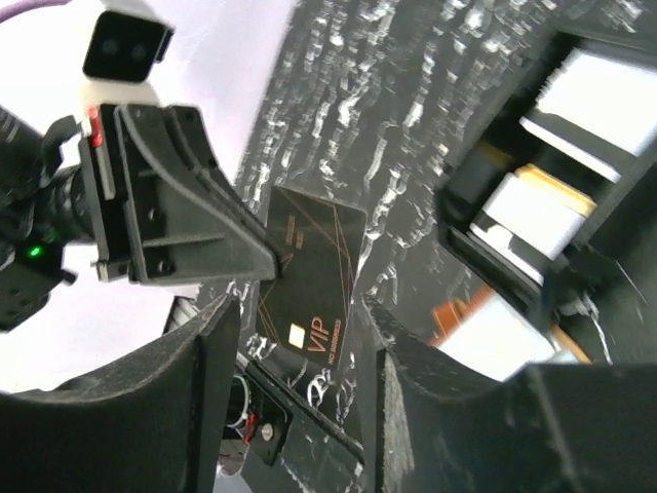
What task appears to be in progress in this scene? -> A robot gripper appears to be picking up or placing a flat card on a table.
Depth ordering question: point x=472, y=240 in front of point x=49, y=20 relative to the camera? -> Yes.
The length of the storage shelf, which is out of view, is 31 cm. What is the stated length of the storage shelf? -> 31 cm
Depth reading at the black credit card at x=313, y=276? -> Looks like 21.7 centimetres.
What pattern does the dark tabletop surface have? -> White, marble-like veining
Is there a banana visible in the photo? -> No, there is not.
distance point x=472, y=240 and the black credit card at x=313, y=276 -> I get 18.5 centimetres.
